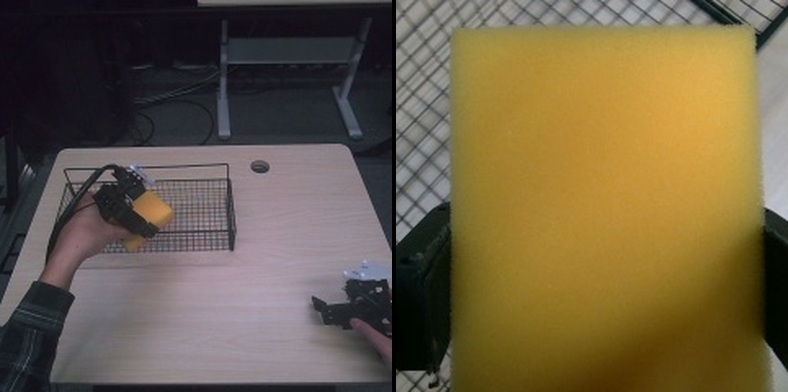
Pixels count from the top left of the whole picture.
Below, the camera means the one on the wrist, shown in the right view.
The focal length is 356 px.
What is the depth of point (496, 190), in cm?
6.8
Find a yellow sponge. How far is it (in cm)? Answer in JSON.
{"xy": [604, 213], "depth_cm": 6.8}
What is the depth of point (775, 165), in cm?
22.2
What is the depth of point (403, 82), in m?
0.23
